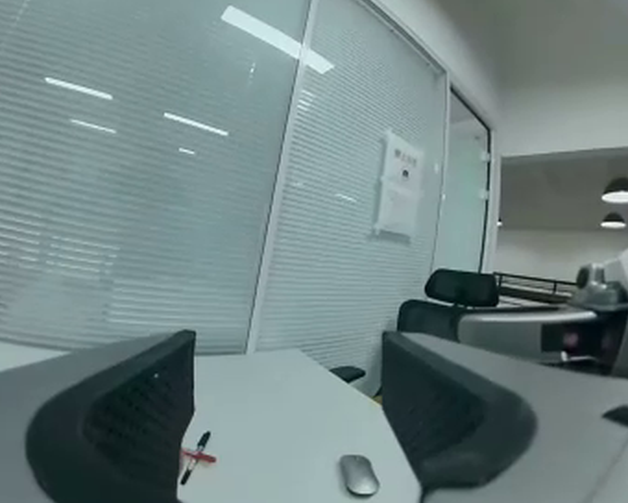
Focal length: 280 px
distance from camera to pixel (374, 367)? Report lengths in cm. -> Close to 137.9 cm.
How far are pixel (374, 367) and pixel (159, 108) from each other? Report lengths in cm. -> Roughly 142.2 cm in a straight line.
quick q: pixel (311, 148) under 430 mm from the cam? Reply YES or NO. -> NO
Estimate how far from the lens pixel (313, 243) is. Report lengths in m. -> Somewhere near 1.021 m.
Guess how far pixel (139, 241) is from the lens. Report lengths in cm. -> 66.3 cm, roughly.
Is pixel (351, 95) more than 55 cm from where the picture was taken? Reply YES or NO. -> YES
